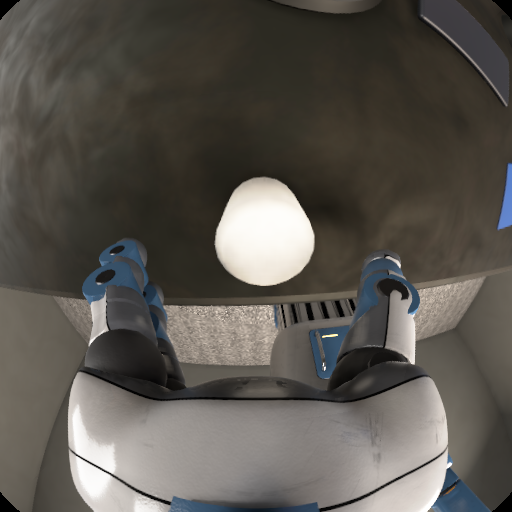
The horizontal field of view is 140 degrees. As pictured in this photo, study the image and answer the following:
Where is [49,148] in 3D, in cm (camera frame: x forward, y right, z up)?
(9.4, -16.7, 8.7)

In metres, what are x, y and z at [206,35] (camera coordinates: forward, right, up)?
(0.069, -0.028, 0.125)

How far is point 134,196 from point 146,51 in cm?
9.9

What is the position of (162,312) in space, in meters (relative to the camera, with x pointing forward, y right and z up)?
(0.105, -0.051, -0.031)

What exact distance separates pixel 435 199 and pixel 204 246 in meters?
0.183

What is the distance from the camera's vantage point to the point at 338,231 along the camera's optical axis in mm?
136

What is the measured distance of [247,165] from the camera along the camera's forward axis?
0.114 m

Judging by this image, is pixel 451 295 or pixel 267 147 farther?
pixel 451 295

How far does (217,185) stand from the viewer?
12.1cm

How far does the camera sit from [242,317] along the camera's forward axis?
1.416 metres

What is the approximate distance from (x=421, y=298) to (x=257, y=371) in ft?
5.232

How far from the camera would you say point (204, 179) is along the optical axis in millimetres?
119

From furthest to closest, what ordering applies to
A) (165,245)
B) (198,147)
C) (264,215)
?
(165,245) > (198,147) > (264,215)

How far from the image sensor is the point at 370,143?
0.103 m

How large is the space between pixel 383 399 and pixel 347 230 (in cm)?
12.1

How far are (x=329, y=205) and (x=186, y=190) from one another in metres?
0.091

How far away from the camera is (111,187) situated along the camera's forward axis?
0.118m

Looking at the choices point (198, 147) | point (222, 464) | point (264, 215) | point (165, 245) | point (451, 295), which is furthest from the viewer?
point (451, 295)

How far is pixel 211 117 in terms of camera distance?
0.099m

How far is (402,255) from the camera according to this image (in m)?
0.146

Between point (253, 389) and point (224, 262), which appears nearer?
point (253, 389)

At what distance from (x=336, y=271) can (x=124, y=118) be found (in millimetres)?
185

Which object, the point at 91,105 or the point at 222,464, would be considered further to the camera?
the point at 91,105
